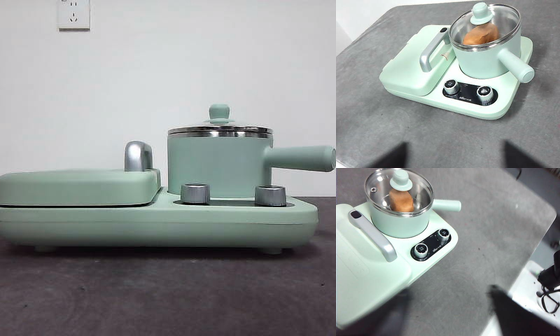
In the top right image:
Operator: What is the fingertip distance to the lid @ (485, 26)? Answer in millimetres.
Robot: 361 mm
